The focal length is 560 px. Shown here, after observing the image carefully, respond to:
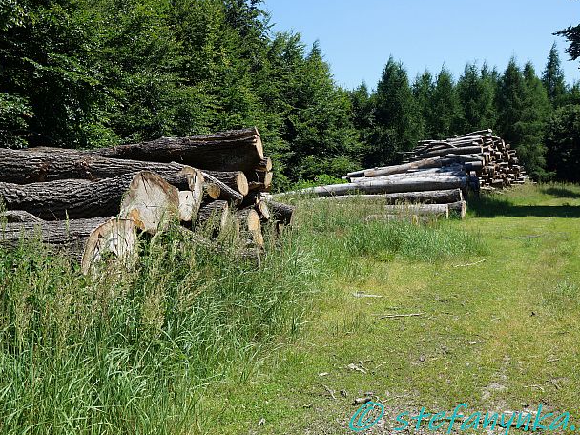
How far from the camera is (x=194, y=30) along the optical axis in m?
22.7

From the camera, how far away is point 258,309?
542 cm

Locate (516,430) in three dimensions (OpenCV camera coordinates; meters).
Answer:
(1.52, 1.44, 3.80)

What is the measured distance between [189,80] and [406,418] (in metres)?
19.1

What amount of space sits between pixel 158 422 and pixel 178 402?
0.95ft

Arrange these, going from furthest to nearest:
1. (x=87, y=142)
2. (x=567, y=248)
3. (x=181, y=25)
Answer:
(x=181, y=25) → (x=87, y=142) → (x=567, y=248)

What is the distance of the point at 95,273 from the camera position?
4.33m

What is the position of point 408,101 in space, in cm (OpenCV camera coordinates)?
(767, -749, 3639)

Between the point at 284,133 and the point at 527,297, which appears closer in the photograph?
the point at 527,297

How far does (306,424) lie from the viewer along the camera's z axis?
12.9 ft

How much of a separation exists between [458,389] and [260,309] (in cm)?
194

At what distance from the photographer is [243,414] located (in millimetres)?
4002

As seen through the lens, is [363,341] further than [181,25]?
No

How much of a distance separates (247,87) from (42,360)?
2180cm

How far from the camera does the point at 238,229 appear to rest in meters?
5.72

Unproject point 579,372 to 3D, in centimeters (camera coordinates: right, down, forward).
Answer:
(237, 127, 464)

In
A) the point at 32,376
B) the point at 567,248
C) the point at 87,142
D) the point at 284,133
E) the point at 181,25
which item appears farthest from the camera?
the point at 284,133

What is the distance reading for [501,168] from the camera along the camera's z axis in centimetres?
2622

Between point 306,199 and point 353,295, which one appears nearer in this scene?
point 353,295

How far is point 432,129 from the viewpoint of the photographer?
3883 centimetres

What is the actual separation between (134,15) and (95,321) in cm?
1486

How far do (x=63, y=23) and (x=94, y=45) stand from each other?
44.5 inches

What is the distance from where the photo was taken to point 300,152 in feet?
96.2
